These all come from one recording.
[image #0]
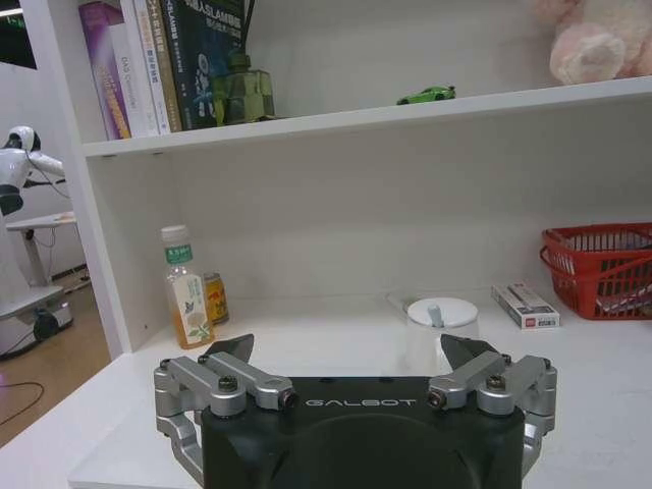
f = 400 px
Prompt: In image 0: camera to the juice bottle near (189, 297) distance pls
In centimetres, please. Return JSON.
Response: {"value_cm": 65.0}

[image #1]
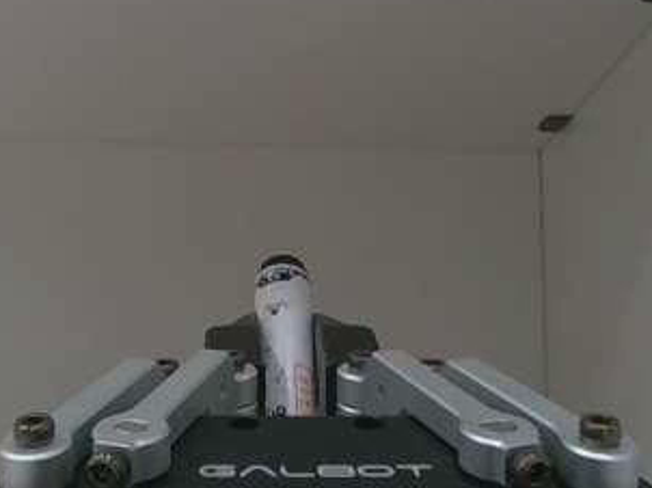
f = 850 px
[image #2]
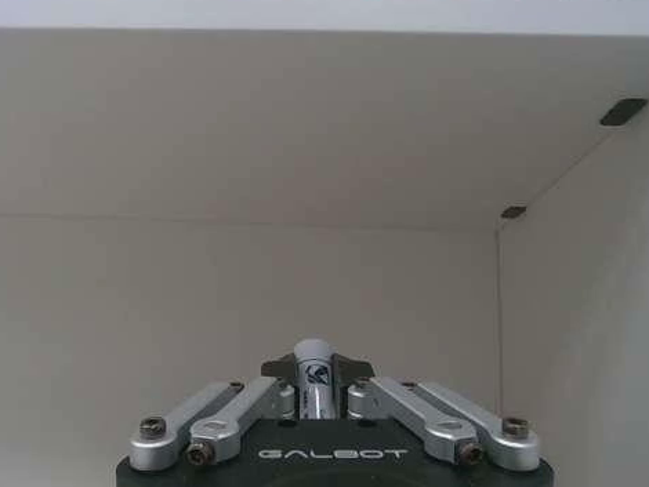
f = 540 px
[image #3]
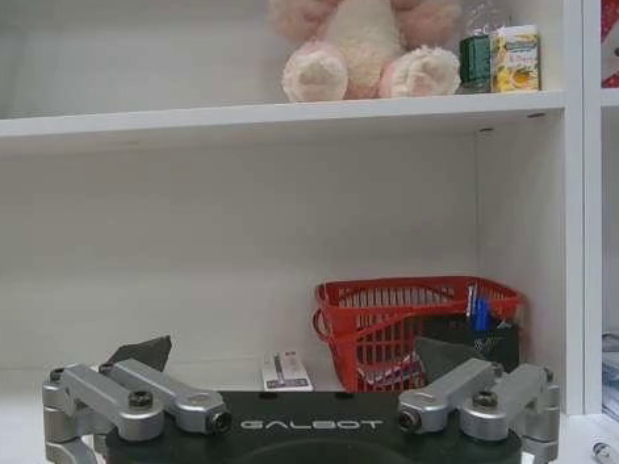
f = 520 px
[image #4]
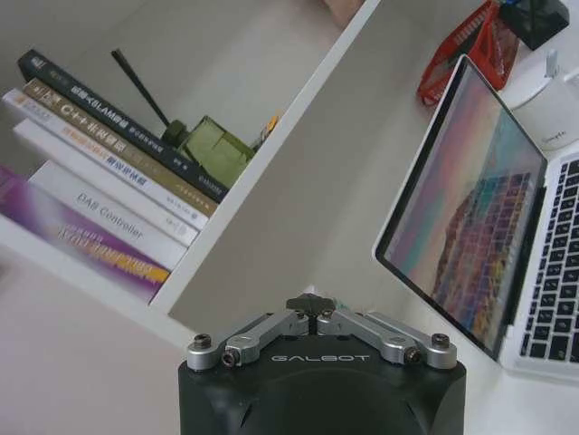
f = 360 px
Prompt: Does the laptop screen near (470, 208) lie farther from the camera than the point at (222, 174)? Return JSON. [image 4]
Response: {"value": false}

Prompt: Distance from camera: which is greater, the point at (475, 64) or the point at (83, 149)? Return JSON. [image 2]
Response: {"value": "point at (83, 149)"}

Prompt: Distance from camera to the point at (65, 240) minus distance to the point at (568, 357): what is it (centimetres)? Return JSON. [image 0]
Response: {"value_cm": 386.7}

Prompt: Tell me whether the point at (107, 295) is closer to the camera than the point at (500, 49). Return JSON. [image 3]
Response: {"value": false}

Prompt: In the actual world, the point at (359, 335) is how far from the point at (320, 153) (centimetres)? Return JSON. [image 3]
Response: {"value_cm": 29.0}

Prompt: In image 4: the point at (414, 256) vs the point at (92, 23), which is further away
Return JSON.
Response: {"value": "point at (92, 23)"}

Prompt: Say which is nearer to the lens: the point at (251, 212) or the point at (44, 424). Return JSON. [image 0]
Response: {"value": "point at (44, 424)"}

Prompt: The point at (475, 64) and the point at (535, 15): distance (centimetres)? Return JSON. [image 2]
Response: {"value_cm": 2.5}

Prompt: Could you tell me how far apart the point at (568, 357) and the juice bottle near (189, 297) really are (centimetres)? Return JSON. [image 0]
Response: {"value_cm": 56.2}

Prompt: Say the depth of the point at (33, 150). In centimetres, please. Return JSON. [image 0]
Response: {"value_cm": 283.1}

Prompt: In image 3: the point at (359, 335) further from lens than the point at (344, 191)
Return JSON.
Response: {"value": false}

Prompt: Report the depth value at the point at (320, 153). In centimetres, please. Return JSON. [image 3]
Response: {"value_cm": 76.8}

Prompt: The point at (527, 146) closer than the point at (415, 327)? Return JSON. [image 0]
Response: {"value": false}

